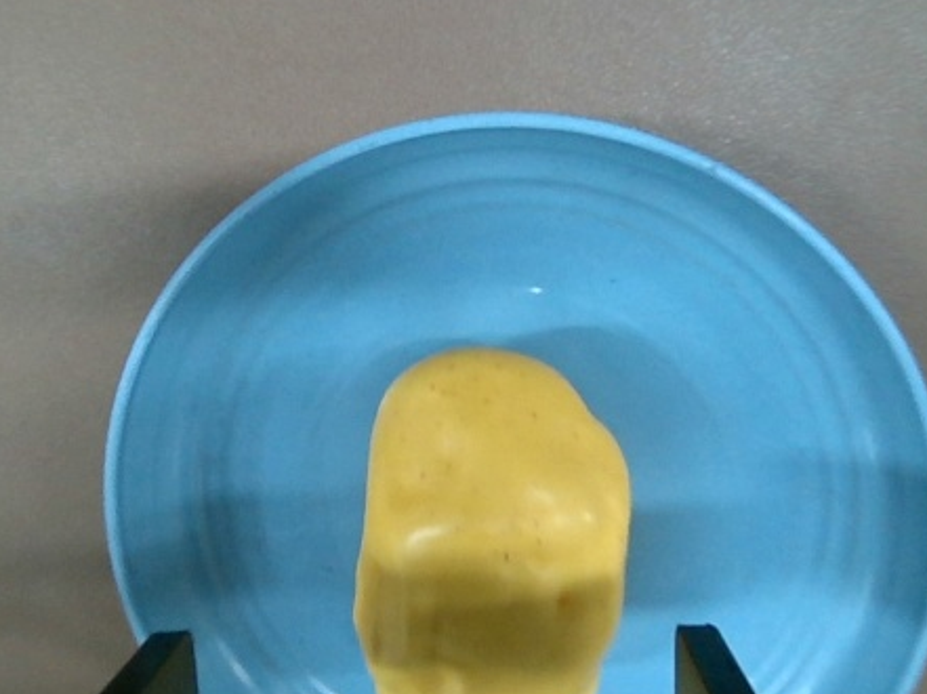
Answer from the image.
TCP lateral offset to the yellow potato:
Right by 0.012 meters
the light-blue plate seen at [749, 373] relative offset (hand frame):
Right by 0.070 meters, up by 0.052 meters, forward by 0.027 meters
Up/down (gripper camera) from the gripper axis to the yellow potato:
Up
